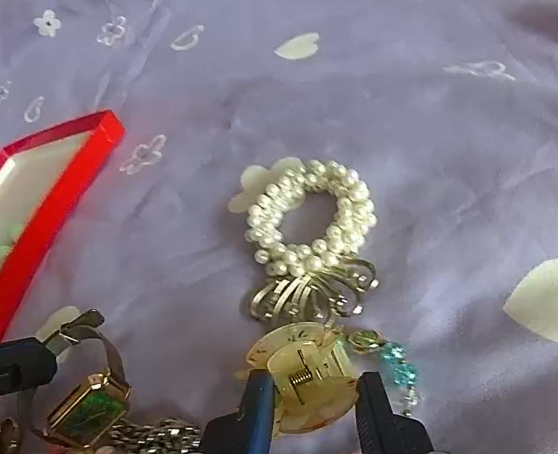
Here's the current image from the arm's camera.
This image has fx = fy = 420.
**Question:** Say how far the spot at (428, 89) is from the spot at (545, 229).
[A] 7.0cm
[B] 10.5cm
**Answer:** [B] 10.5cm

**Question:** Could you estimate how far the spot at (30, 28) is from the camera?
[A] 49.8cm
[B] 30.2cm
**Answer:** [A] 49.8cm

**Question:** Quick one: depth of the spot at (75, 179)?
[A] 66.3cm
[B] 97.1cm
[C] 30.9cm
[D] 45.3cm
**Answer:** [C] 30.9cm

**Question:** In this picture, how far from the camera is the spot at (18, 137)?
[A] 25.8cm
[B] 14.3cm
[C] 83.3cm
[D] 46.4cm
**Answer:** [D] 46.4cm

